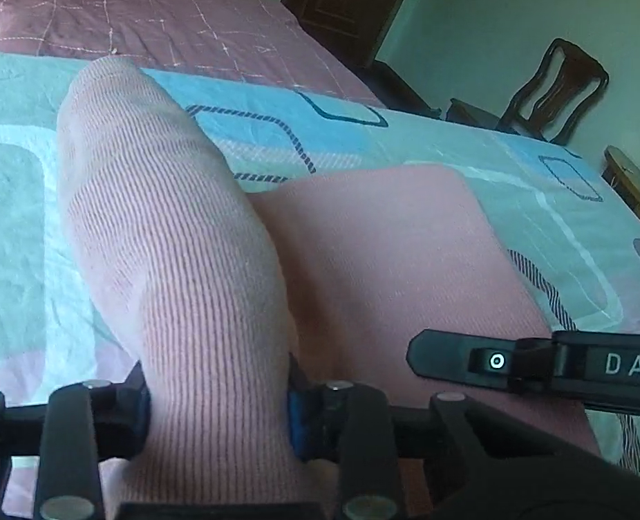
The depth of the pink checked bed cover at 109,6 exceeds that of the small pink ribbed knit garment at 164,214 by 1019 mm.
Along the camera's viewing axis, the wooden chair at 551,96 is 2319 mm out.
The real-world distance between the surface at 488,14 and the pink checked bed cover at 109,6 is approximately 2355 mm.
